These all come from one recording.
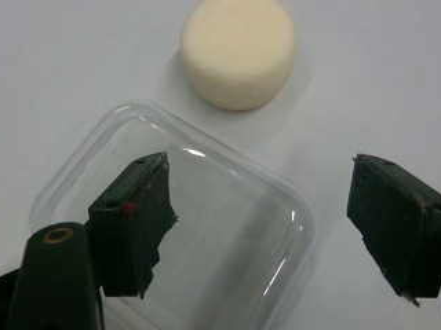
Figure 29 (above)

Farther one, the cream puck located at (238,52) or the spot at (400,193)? The cream puck located at (238,52)
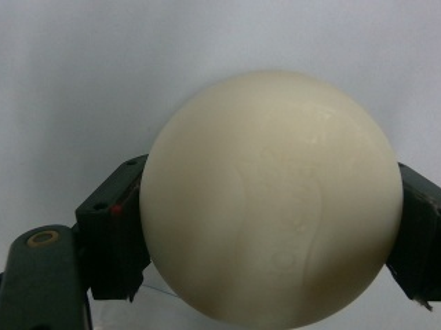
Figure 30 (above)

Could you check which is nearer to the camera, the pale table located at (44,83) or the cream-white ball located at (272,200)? The cream-white ball
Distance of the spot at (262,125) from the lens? 6.7 cm
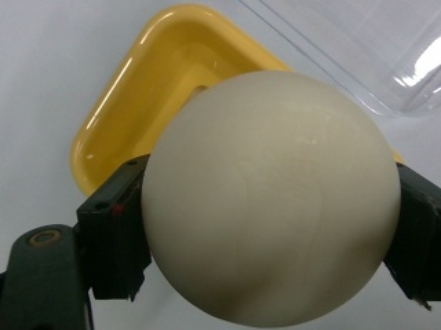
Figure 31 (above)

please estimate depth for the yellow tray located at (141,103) 14.1 cm
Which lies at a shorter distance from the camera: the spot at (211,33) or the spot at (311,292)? The spot at (311,292)
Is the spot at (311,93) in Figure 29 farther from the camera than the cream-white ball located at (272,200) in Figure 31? Yep
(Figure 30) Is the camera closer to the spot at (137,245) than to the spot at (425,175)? Yep
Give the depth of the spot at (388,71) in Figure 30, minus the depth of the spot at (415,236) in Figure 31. 2.4 cm
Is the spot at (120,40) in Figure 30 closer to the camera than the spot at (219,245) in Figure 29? Yep
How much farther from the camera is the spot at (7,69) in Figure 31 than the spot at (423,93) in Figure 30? 6.2 cm
